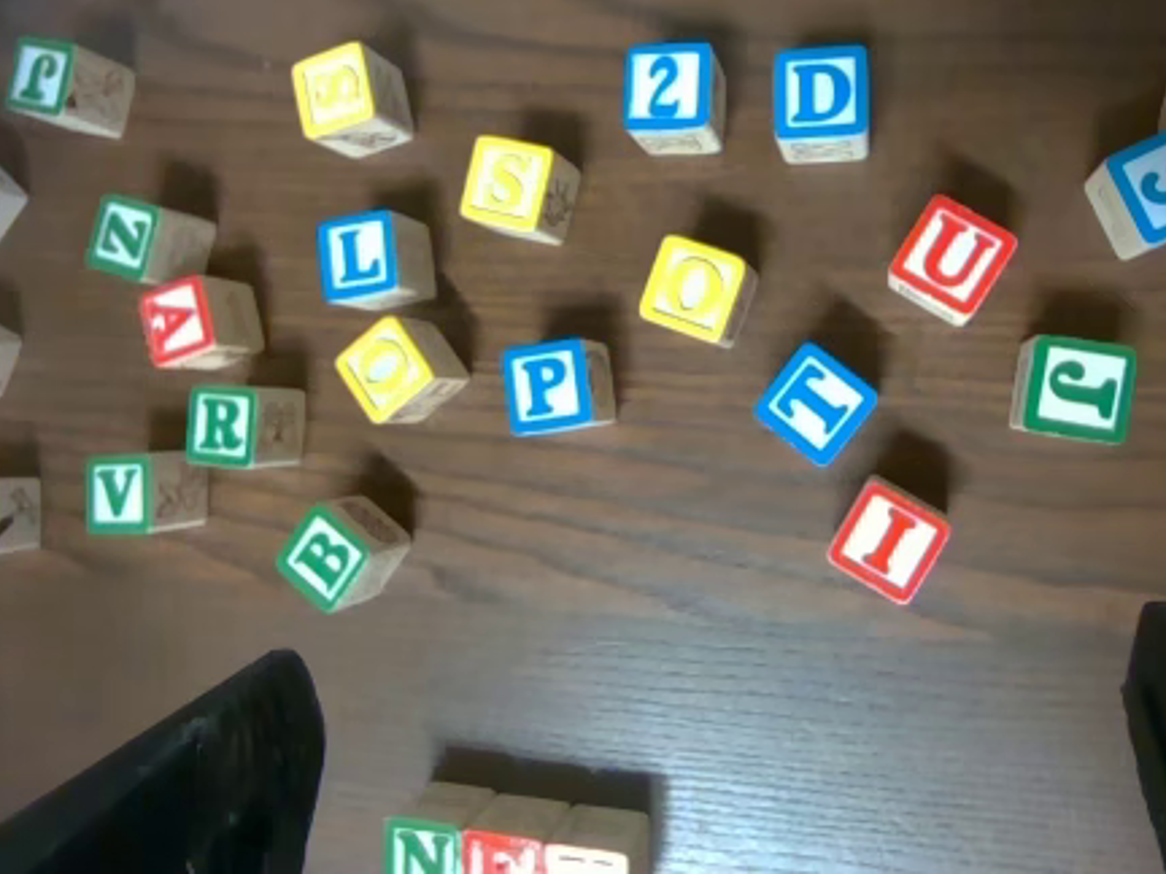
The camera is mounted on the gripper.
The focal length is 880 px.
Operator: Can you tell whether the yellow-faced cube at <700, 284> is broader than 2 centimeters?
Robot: yes
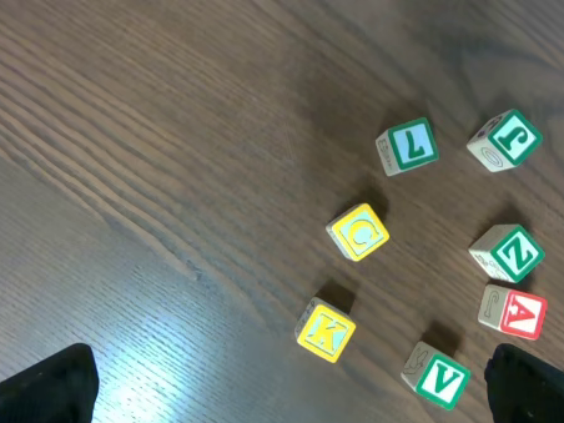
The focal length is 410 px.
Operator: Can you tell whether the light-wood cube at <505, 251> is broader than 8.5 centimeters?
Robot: no
